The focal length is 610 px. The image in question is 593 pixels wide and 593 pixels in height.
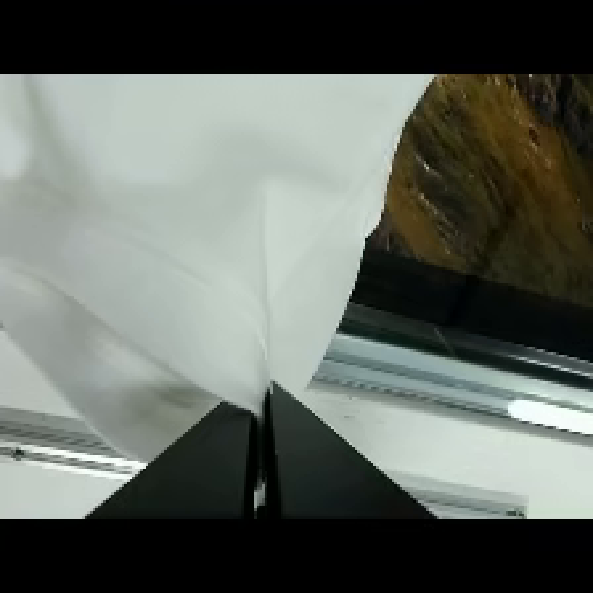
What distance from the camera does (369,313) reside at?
0.41 meters

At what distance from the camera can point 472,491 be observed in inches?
19.64

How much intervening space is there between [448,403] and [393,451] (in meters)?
0.06

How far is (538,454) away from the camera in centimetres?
48.6

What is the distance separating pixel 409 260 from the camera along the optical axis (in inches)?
15.57

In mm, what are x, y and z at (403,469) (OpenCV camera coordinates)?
(116, 112, 482)

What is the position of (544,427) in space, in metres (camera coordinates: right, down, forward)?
(0.223, 0.077, 0.473)

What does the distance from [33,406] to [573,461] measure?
1.380 ft

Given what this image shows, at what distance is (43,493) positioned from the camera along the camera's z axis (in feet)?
1.51

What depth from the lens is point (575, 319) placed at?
0.43m

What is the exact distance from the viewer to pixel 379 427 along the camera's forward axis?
46.1cm

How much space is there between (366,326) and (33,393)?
0.770 ft

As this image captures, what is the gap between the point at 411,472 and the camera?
0.48 metres

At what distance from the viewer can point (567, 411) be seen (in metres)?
0.47

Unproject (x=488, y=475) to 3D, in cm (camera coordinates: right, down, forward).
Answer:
(18.7, 11.9, 49.2)

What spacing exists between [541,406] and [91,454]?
0.34 metres

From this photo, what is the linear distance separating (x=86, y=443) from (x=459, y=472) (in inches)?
11.51
